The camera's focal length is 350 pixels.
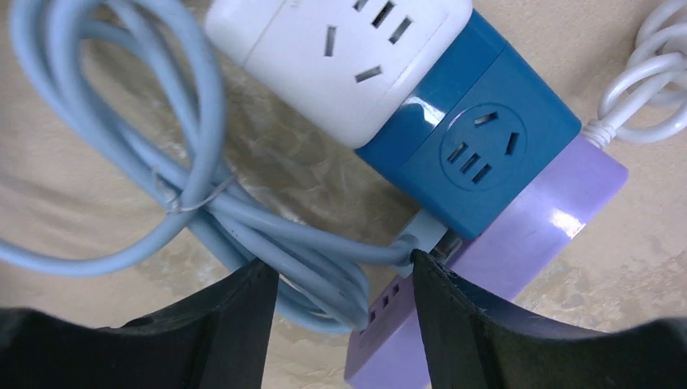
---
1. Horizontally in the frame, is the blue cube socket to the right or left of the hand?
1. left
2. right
2
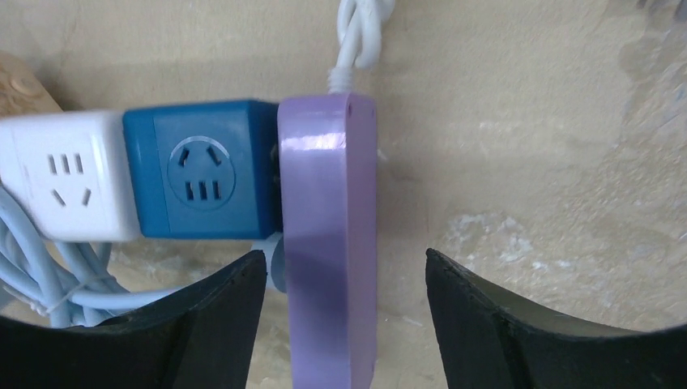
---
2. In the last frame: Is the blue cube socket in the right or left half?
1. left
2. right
1
